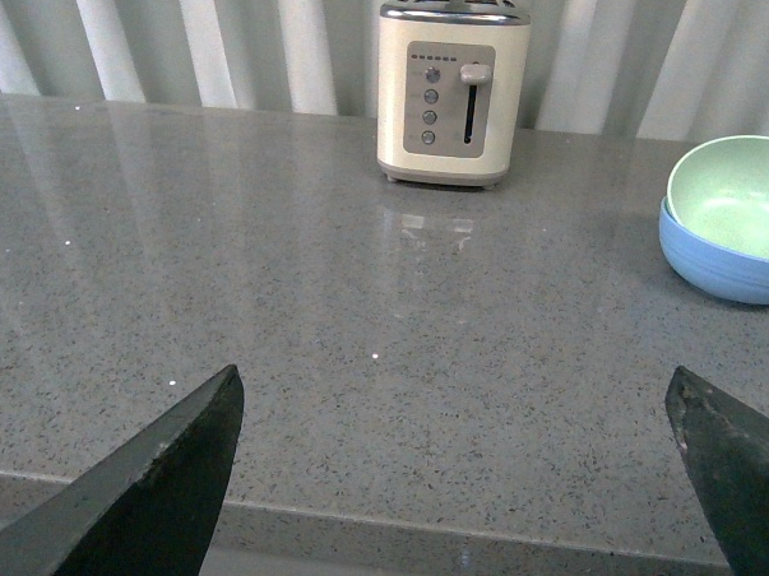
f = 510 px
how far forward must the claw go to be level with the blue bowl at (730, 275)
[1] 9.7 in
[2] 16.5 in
1
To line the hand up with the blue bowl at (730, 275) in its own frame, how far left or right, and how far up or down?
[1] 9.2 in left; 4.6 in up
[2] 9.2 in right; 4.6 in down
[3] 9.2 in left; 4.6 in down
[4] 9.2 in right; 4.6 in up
2
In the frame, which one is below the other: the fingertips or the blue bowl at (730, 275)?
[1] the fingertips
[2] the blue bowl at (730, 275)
1
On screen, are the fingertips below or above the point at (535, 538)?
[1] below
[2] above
2
